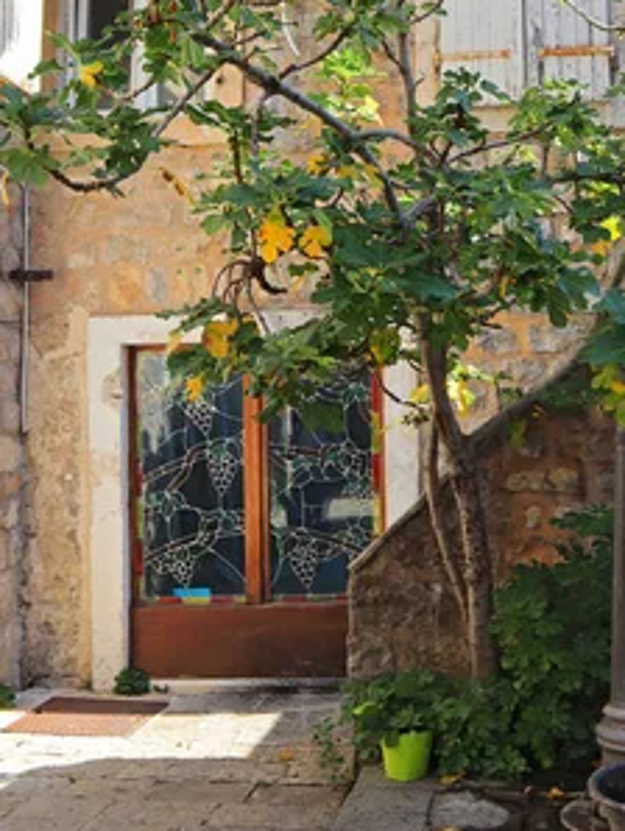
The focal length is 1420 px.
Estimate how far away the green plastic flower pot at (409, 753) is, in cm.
499.6
